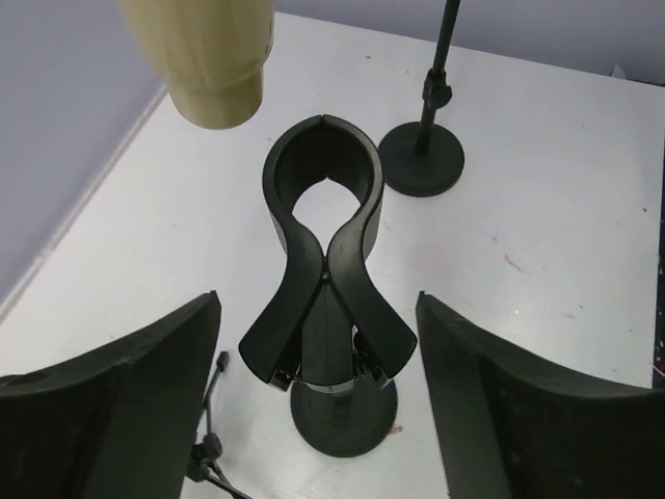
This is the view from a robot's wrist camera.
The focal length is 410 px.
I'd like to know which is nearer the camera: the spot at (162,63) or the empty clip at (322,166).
The spot at (162,63) is nearer.
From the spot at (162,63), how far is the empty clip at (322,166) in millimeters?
My estimate is 79 millimetres.
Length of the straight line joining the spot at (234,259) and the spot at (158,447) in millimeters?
It comes to 409 millimetres.
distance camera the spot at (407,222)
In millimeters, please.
505 millimetres, roughly.
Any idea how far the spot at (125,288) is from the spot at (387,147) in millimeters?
Estimated: 375 millimetres.
